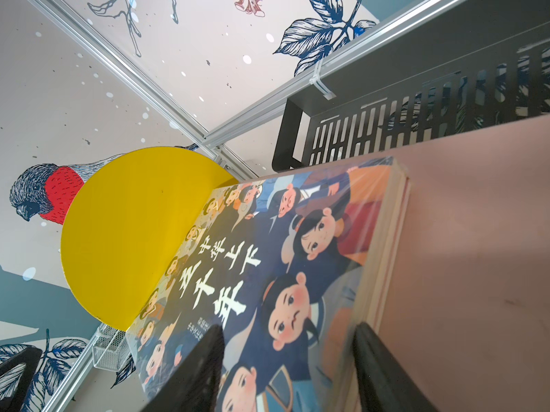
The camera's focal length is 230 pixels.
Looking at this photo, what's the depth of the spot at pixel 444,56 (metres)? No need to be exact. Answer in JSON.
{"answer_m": 0.22}
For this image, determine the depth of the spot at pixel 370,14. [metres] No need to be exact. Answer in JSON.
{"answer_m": 0.28}
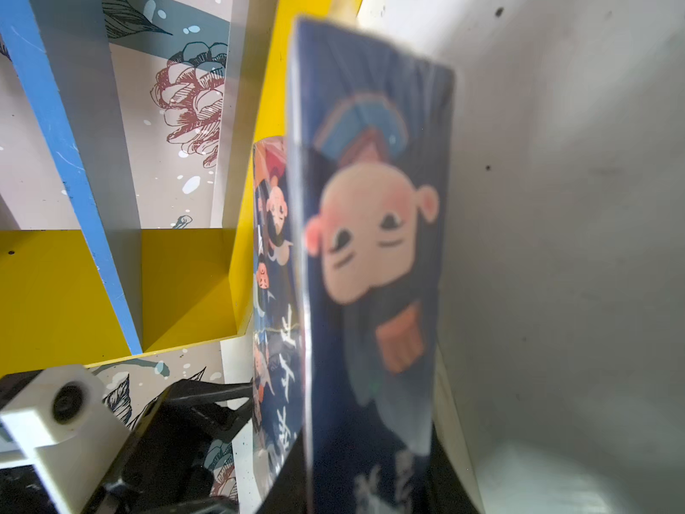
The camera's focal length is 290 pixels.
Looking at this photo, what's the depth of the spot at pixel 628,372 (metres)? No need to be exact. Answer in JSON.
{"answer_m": 0.06}
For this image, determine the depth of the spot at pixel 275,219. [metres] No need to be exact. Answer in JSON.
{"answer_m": 0.15}
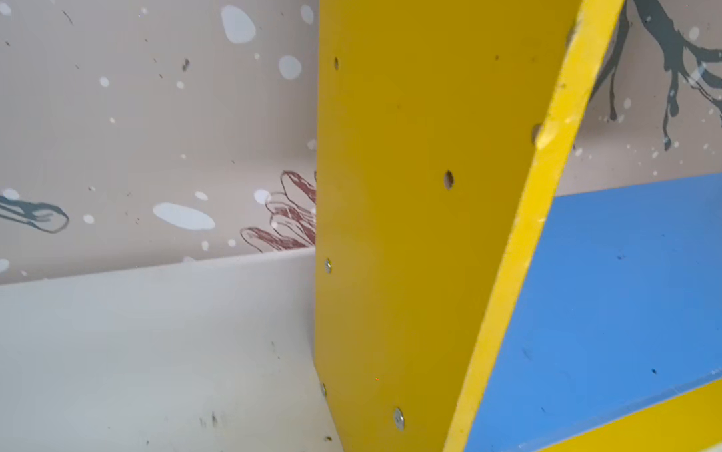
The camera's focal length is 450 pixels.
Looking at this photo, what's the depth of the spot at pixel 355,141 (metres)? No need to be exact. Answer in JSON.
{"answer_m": 0.24}
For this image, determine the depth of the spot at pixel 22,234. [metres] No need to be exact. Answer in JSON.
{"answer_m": 0.49}
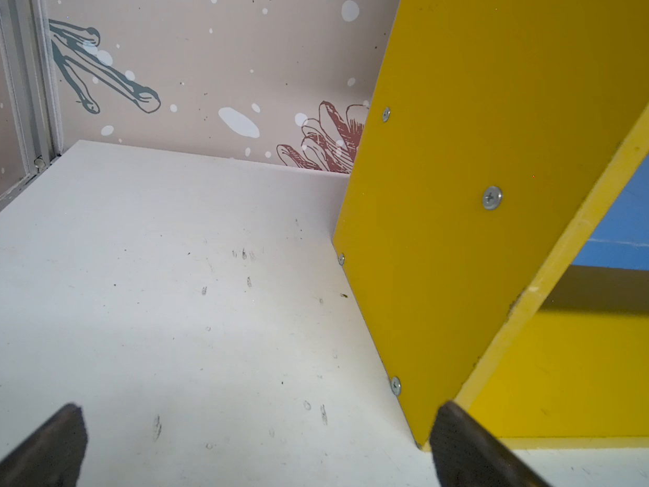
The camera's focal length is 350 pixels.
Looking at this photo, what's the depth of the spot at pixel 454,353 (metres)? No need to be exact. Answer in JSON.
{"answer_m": 0.20}
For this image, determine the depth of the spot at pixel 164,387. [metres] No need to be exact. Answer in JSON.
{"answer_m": 0.21}
